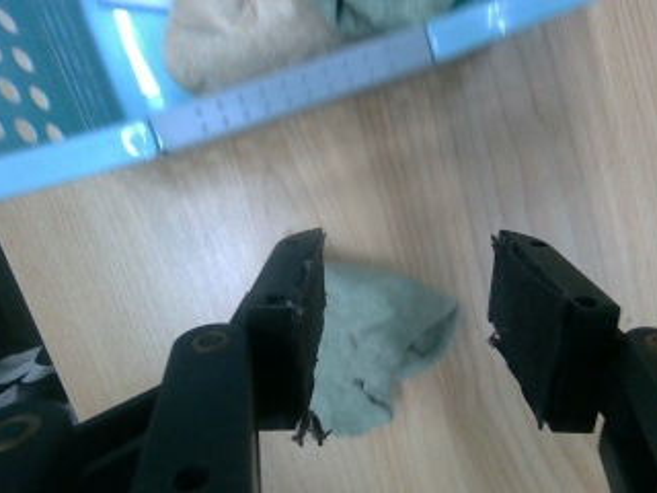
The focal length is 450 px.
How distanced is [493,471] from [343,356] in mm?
107

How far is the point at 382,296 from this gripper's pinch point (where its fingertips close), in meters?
0.091

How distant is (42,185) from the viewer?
0.420 ft

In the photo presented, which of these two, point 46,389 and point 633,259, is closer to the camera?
point 633,259

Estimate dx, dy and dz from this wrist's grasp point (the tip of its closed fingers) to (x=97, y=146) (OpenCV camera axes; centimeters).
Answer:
(-8.0, -3.3, 1.4)

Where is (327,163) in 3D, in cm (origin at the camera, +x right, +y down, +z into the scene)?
(0.0, -3.8, 20.6)

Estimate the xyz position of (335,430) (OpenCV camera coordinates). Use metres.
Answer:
(0.004, 0.091, 0.220)

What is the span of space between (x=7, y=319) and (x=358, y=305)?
9.00 inches

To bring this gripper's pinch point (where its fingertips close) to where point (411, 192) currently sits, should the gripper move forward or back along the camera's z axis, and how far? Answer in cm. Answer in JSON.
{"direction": "forward", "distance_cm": 9.6}

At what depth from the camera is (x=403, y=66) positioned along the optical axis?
0.396ft

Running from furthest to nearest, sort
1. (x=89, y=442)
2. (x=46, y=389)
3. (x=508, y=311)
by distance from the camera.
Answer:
1. (x=46, y=389)
2. (x=508, y=311)
3. (x=89, y=442)

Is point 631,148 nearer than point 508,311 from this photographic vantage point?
No

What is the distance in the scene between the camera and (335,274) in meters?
0.203

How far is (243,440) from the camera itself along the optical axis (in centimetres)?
5.2

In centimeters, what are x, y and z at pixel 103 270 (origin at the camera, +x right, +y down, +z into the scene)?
(-10.3, 1.1, 21.4)

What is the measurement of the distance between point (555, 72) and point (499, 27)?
0.102 m

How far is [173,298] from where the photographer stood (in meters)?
0.216

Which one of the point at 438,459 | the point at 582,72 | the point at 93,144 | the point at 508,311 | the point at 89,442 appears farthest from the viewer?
the point at 438,459

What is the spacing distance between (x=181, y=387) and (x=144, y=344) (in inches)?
6.84

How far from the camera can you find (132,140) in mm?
124

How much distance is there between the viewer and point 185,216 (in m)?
0.210

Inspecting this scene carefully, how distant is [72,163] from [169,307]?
104mm

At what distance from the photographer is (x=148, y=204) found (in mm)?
210

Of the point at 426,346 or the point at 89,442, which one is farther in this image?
the point at 426,346

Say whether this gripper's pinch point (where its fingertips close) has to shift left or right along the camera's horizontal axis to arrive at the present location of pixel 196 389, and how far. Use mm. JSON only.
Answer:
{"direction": "left", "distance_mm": 35}

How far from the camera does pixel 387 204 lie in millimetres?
208

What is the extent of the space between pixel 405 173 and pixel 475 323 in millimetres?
81
